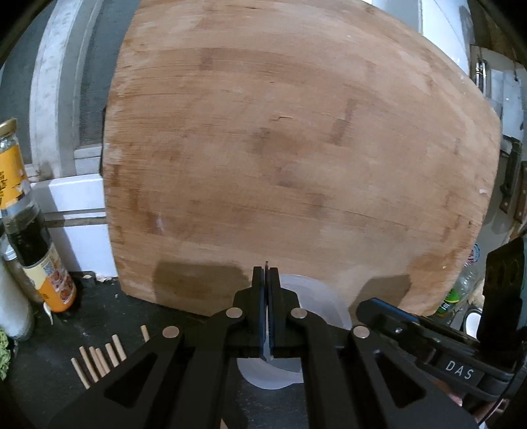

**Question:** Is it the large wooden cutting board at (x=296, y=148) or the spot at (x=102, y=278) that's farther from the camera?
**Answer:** Of the large wooden cutting board at (x=296, y=148) and the spot at (x=102, y=278), the one farther from the camera is the spot at (x=102, y=278).

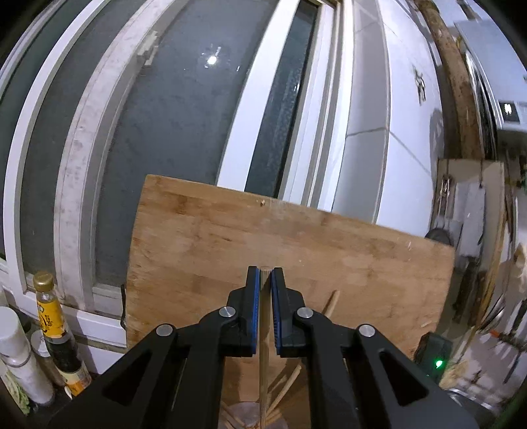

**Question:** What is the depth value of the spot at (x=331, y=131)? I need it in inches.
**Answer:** The spot at (x=331, y=131) lies at roughly 13.0 in from the camera.

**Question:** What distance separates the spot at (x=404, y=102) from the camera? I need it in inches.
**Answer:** The range from the camera to the spot at (x=404, y=102) is 10.2 in.

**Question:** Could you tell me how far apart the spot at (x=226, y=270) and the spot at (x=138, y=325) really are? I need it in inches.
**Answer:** Measured point to point, the spot at (x=226, y=270) and the spot at (x=138, y=325) are 6.1 in apart.

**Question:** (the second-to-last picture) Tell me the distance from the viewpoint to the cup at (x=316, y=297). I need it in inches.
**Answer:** As far as I can tell, the cup at (x=316, y=297) is 6.7 in from the camera.

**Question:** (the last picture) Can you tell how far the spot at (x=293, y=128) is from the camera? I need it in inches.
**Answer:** Along the camera's viewing axis, the spot at (x=293, y=128) is 14.7 in out.

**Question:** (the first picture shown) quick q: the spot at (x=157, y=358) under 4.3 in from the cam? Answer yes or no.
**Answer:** yes

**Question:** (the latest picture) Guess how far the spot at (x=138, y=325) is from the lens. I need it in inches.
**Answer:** As far as I can tell, the spot at (x=138, y=325) is 8.4 in from the camera.

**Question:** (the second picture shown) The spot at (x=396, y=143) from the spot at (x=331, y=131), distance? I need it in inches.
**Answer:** The distance from the spot at (x=396, y=143) to the spot at (x=331, y=131) is 4.8 in.

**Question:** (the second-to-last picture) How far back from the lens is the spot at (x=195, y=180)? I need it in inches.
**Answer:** Along the camera's viewing axis, the spot at (x=195, y=180) is 6.3 in out.

